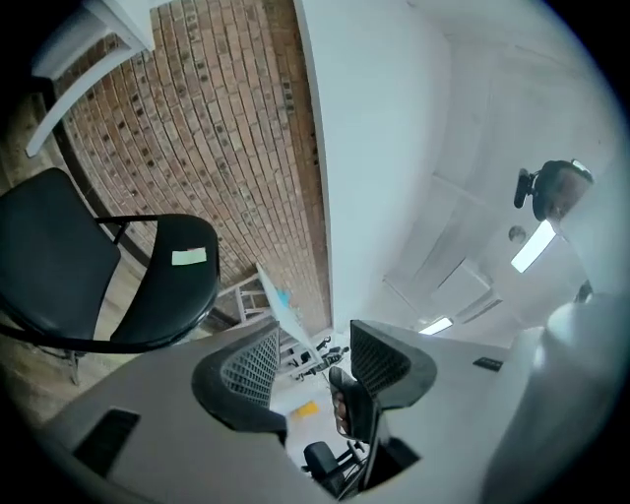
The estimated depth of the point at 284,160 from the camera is 82.0 centimeters.
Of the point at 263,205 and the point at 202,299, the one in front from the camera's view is the point at 202,299.
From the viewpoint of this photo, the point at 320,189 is 107.7 centimeters away.
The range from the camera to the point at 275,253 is 125.1 centimeters.
